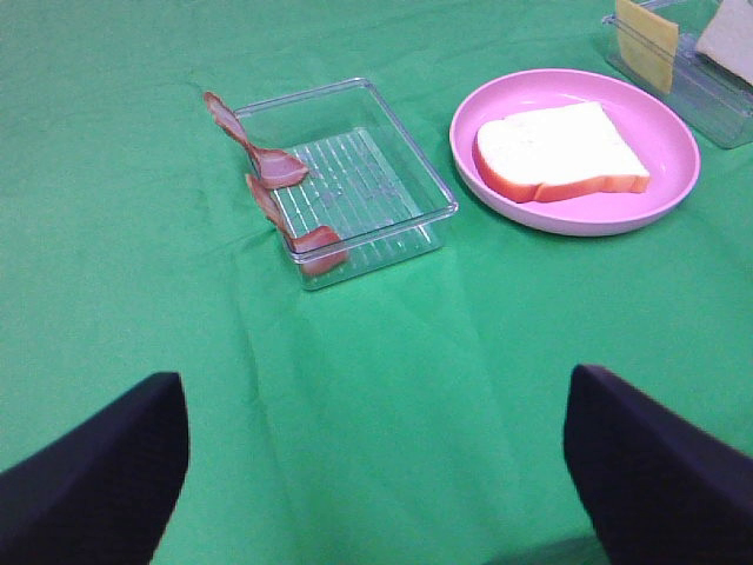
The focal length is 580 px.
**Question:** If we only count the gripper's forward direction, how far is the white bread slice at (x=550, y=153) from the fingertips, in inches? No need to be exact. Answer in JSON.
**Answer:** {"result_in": 16}

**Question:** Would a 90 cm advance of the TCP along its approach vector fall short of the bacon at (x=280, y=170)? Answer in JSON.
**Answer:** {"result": false}

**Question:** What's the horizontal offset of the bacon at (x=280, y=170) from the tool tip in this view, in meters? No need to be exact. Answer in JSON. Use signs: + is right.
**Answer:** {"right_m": -0.08}

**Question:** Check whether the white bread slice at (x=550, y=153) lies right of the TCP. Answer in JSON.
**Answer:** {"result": true}

